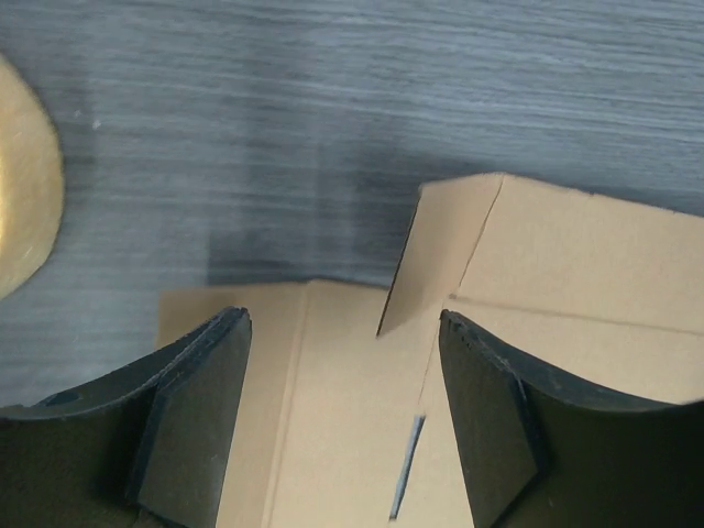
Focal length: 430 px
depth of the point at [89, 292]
16.5 cm
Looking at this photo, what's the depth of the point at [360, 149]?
17.1 cm
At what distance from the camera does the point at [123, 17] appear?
14.6 cm
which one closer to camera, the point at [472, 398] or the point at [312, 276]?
the point at [472, 398]
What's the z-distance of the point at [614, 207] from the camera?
19.8 cm
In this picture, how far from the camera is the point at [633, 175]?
19.5 cm
